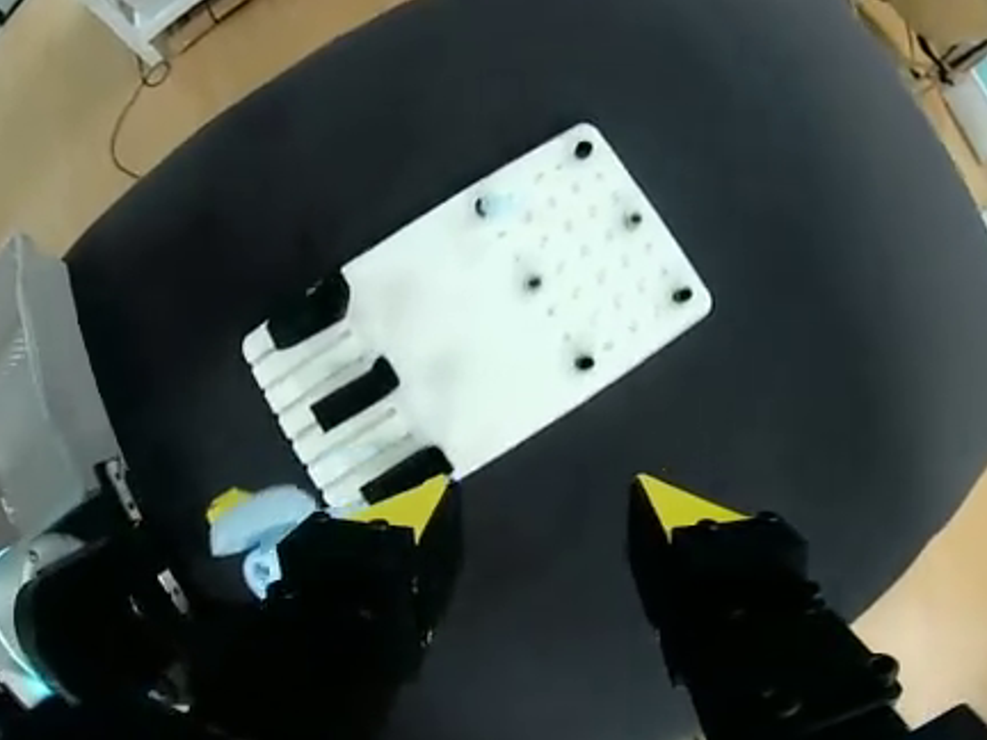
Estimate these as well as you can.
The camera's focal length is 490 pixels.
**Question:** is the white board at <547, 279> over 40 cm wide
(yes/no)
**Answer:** No

